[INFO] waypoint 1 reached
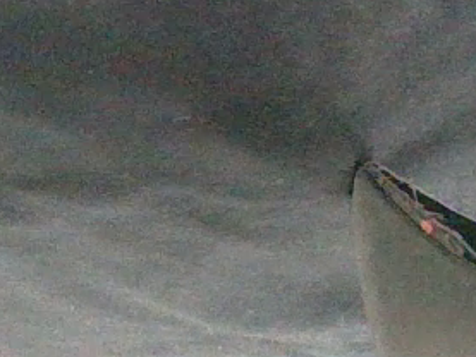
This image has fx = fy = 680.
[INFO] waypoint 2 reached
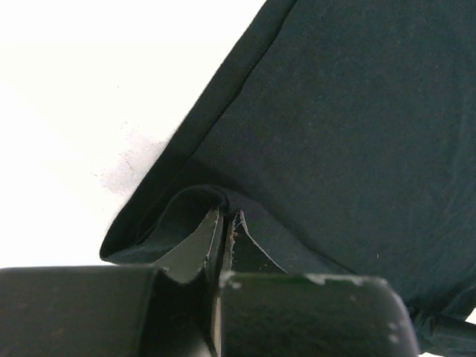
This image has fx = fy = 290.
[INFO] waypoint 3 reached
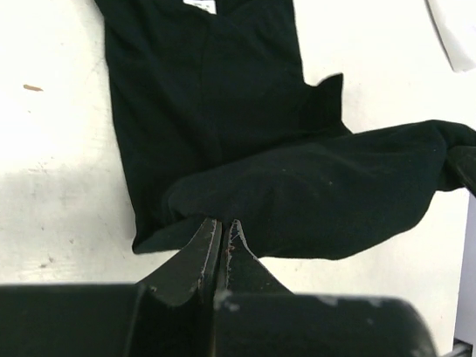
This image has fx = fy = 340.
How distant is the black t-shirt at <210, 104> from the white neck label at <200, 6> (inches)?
~3.5 inches.

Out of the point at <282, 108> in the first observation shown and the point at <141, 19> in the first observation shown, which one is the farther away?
The point at <282, 108> in the first observation shown.

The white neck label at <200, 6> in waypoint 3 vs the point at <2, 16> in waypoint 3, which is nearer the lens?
The point at <2, 16> in waypoint 3.

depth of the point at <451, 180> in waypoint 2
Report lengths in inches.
~11.6 inches.

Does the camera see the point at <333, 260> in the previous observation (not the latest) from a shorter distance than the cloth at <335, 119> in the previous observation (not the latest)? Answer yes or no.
No.

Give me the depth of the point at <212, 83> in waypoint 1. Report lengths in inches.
~5.0 inches.

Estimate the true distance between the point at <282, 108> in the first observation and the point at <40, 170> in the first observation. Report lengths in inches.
~2.2 inches.

